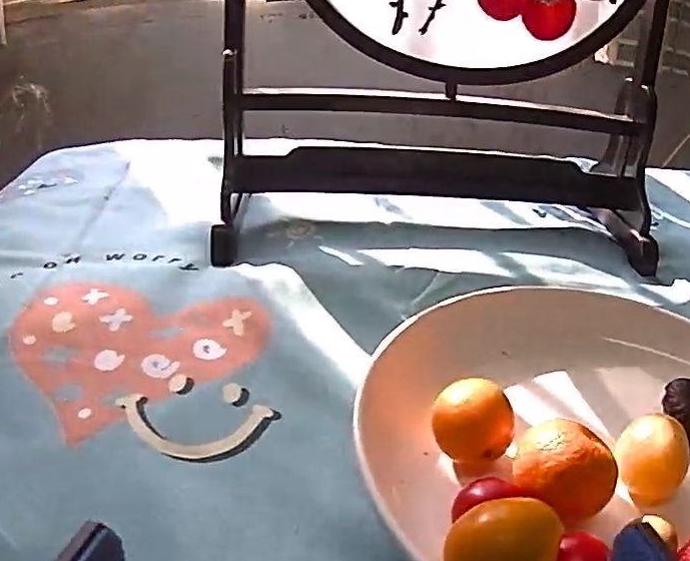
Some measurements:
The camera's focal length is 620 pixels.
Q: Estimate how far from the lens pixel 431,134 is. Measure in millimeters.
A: 1111 millimeters.
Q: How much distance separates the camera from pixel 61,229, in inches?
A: 18.5 inches.
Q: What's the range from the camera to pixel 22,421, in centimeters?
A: 27.6 centimeters.
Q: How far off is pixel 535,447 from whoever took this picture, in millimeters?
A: 232 millimeters.
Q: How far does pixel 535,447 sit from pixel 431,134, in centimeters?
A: 94.4 centimeters.
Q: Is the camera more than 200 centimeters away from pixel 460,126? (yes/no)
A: No.
